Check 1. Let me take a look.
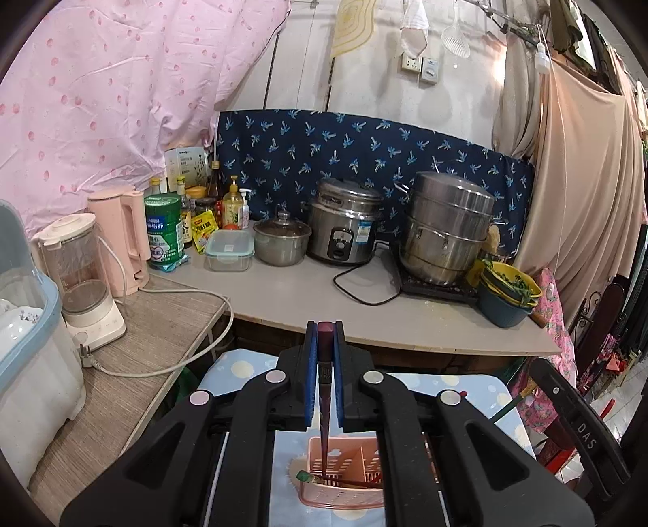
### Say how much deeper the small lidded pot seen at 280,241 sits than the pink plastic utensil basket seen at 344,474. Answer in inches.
19.1 inches

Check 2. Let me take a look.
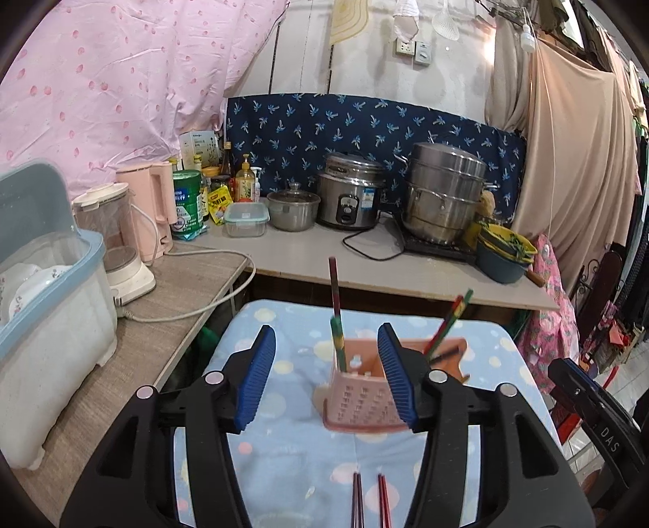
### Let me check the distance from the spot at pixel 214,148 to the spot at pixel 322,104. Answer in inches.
20.6 inches

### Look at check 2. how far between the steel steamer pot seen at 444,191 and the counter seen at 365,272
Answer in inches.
14.2 inches

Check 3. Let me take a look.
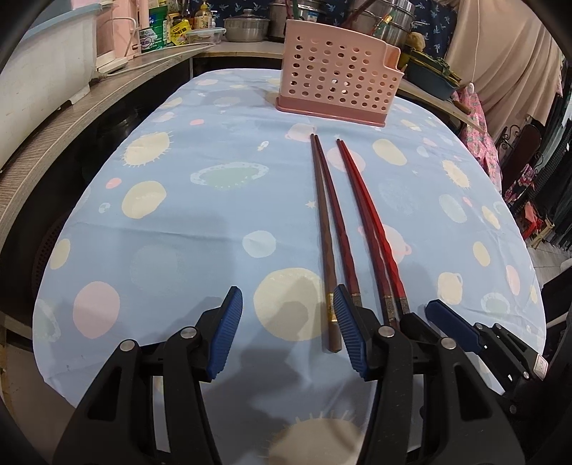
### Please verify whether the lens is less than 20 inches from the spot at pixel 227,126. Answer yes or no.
yes

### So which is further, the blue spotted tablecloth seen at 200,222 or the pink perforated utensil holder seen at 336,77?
the pink perforated utensil holder

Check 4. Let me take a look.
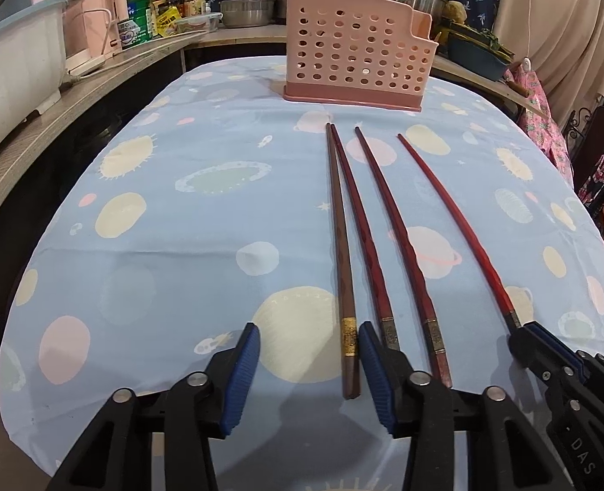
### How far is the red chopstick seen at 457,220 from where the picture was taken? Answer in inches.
7.0 inches

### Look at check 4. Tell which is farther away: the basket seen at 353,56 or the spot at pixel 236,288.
the basket seen at 353,56

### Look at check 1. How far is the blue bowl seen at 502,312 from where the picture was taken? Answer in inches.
23.9 inches

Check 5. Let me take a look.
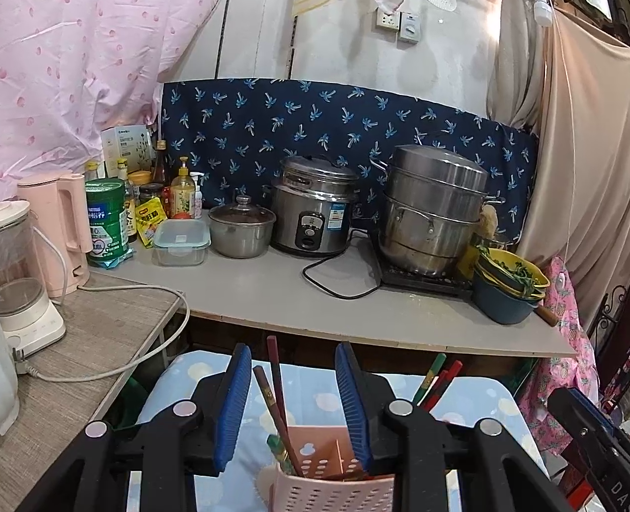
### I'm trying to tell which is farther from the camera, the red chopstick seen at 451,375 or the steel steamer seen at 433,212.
the steel steamer

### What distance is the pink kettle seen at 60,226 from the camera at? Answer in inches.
16.8 inches

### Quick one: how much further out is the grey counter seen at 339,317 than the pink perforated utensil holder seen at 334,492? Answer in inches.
16.3 inches

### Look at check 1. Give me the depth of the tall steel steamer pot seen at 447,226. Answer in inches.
24.9 inches

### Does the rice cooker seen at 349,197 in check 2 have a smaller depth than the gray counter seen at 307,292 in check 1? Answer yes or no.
no

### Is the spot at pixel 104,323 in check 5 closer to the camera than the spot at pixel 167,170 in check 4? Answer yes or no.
no

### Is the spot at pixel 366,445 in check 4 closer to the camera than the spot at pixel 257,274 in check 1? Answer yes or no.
yes

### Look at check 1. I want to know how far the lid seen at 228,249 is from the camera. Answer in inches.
26.6 inches

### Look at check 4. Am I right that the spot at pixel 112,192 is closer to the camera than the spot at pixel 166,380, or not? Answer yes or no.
no

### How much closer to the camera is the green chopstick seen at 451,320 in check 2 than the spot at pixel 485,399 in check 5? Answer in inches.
8.0 inches

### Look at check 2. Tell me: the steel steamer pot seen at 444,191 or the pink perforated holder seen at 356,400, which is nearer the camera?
the pink perforated holder

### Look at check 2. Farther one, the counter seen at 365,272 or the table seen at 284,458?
the counter

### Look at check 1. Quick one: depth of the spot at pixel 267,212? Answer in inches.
43.6 inches

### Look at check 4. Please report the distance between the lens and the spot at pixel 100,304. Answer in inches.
4.9 inches

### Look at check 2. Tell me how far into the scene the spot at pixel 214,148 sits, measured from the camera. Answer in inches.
38.6 inches

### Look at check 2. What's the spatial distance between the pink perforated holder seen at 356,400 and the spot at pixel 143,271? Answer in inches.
19.6 inches

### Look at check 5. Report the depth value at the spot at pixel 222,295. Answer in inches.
25.2 inches

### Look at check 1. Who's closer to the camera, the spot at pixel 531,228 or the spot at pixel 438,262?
the spot at pixel 438,262

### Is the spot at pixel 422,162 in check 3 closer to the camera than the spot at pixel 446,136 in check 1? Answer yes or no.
yes

